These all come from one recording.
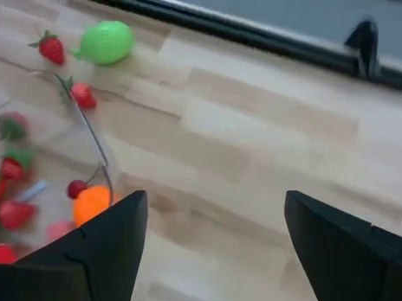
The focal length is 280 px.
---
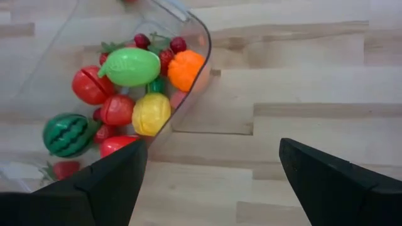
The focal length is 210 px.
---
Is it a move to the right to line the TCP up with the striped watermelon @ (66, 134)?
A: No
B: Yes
A
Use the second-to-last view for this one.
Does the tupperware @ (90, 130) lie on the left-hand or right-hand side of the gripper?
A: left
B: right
A
